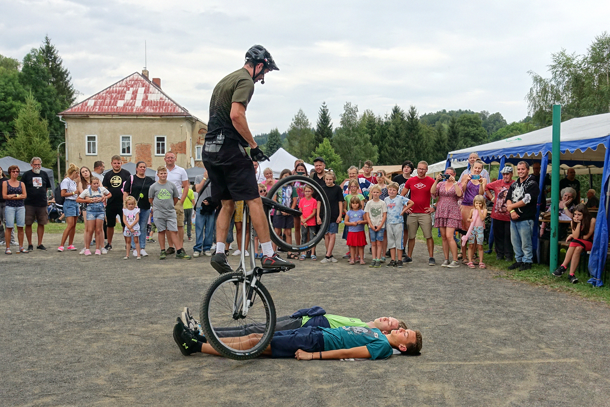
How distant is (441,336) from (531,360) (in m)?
1.02

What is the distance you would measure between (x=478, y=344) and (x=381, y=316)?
1.40m

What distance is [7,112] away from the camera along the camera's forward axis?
5641 centimetres

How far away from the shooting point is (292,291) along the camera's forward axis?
7.98 metres

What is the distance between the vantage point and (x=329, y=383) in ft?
13.7

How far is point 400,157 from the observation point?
221ft

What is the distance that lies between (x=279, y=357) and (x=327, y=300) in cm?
243

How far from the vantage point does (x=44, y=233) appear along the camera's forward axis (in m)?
17.7

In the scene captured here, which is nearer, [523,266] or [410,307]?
[410,307]

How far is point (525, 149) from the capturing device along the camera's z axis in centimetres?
1086

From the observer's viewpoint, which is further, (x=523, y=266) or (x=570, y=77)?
(x=570, y=77)

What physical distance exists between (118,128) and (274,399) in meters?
42.7

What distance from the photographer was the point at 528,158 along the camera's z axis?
52.1 feet

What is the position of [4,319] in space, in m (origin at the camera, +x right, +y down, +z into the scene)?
(-3.61, 1.39, 6.12)

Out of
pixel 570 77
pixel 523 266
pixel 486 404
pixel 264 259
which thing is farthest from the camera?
pixel 570 77

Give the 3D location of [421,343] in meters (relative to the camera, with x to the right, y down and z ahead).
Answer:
(1.12, 1.35, 4.94)

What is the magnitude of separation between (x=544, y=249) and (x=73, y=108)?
4120 cm

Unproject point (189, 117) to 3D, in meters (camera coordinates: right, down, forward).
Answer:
(-9.80, -7.26, 43.25)

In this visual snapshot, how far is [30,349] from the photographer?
16.4ft

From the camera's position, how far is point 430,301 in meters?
7.32

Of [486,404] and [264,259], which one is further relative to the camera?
[264,259]

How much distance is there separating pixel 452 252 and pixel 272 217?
604 cm

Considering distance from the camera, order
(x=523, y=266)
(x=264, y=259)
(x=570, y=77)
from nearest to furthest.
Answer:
1. (x=264, y=259)
2. (x=523, y=266)
3. (x=570, y=77)
